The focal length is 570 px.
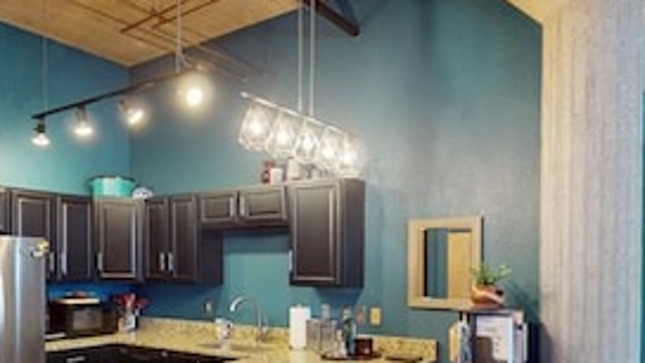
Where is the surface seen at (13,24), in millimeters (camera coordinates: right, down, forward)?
(-2454, -1191, 4568)

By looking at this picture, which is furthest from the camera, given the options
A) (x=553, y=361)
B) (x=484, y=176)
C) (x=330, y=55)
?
(x=330, y=55)

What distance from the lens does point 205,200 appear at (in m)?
4.39

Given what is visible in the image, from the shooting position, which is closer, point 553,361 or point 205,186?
point 553,361

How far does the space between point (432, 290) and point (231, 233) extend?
173 cm

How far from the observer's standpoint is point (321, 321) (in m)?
3.73

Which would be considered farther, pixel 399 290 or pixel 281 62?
pixel 281 62

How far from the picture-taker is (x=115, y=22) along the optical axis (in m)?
4.58

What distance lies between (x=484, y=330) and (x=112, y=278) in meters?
3.08

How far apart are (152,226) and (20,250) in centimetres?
119

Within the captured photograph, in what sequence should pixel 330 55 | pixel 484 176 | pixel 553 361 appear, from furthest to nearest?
pixel 330 55, pixel 484 176, pixel 553 361

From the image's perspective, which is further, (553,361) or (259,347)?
(259,347)

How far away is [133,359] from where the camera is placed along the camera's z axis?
398 centimetres

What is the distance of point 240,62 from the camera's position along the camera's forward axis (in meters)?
4.68

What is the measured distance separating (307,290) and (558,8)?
2.33m

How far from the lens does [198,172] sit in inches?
192

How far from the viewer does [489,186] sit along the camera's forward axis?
362 cm

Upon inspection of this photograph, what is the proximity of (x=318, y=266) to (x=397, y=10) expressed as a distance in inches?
70.7

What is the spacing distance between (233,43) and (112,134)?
4.69 feet

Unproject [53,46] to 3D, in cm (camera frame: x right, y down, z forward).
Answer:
(-228, -109, 486)

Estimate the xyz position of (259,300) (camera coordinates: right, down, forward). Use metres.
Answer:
(-0.51, 0.96, 4.34)

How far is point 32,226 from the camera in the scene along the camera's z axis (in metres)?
4.16

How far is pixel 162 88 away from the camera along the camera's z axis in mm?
5217
